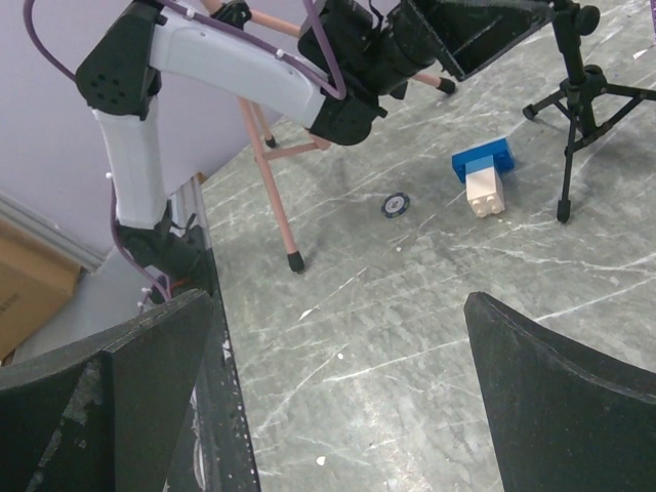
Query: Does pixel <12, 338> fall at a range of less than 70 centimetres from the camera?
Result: nope
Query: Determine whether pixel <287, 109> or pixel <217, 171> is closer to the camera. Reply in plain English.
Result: Pixel <287, 109> and pixel <217, 171> differ in depth, and the closer of them is pixel <287, 109>.
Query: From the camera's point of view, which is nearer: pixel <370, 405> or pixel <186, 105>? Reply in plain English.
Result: Weighing pixel <370, 405> against pixel <186, 105> for camera distance, the nearer is pixel <370, 405>.
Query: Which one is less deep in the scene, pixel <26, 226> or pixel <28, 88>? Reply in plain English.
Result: In this photo, of pixel <26, 226> and pixel <28, 88>, the one closer to the camera is pixel <28, 88>.
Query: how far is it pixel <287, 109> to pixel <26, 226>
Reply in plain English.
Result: distance from pixel <287, 109> to pixel <26, 226> is roughly 71.7 centimetres
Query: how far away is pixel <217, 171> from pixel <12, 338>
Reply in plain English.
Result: Going straight from pixel <12, 338> to pixel <217, 171> covers 56.2 centimetres.
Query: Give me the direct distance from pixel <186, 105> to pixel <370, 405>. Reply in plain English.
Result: As the crow flies, pixel <186, 105> to pixel <370, 405> is 71.1 centimetres.
